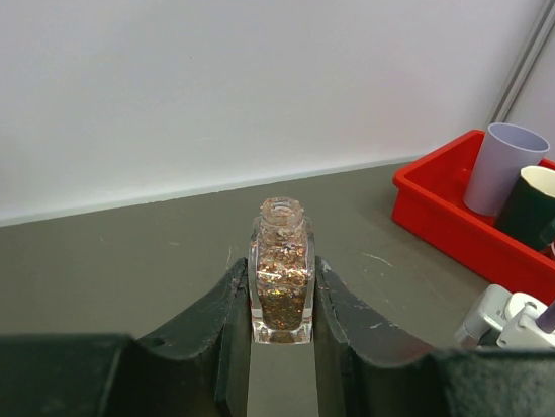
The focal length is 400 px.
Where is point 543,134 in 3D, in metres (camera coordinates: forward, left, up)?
(0.772, -0.526, 0.147)

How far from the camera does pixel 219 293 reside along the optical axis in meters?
0.110

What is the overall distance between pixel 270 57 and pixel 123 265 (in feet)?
1.100

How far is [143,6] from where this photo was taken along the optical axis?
0.447 m

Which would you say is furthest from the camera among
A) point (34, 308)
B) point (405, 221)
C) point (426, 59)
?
point (426, 59)

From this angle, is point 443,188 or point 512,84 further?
point 512,84

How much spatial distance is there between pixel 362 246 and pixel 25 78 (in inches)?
17.82

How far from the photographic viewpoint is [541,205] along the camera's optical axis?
492mm

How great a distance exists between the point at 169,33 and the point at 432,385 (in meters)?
0.515

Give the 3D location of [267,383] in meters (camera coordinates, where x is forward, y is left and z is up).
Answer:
(0.364, 0.009, -0.163)

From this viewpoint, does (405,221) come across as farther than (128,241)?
Yes

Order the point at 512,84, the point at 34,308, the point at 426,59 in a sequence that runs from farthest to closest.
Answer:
the point at 512,84 > the point at 426,59 > the point at 34,308

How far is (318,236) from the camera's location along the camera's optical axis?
1.785 ft

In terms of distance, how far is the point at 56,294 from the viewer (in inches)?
16.38

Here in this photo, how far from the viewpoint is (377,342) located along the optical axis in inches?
2.92

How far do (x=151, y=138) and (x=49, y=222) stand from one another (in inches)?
6.67

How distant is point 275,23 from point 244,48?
0.052 m

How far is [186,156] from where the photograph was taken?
0.584 metres

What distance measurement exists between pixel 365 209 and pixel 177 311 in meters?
0.329

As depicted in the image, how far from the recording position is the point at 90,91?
1.558ft

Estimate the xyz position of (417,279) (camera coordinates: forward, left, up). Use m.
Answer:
(0.501, -0.178, -0.091)

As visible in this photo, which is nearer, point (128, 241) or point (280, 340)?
point (280, 340)

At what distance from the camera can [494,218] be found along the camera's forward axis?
0.576 meters
